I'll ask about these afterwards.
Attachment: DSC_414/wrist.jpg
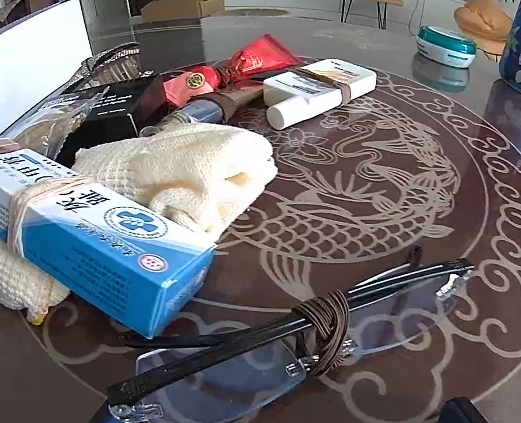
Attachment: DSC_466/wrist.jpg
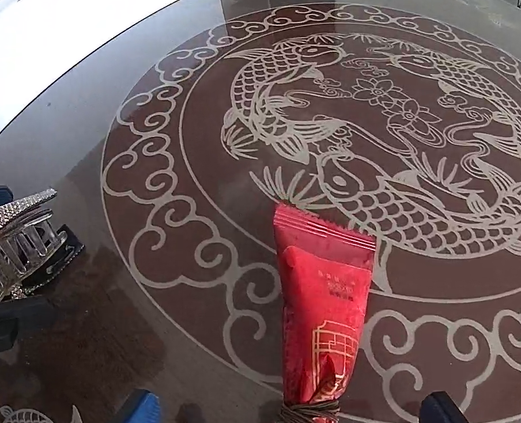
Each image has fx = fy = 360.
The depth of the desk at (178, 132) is 20.9 centimeters.
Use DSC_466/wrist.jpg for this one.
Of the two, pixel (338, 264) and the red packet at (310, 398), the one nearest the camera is the red packet at (310, 398).
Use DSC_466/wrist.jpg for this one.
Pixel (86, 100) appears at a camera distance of 26.1 centimeters.
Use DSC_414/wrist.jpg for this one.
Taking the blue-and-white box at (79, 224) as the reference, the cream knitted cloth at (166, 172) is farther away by 2.5 centimeters.
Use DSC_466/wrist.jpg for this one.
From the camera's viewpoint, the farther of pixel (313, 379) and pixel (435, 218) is pixel (435, 218).
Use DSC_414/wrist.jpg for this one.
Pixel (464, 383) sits 10.2 centimeters from the camera.
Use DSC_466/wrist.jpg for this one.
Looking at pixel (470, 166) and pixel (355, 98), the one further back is pixel (355, 98).
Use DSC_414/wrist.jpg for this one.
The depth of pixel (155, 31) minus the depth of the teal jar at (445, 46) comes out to 15.9 centimeters.
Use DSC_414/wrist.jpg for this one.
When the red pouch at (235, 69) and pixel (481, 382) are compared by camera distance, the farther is the red pouch at (235, 69).
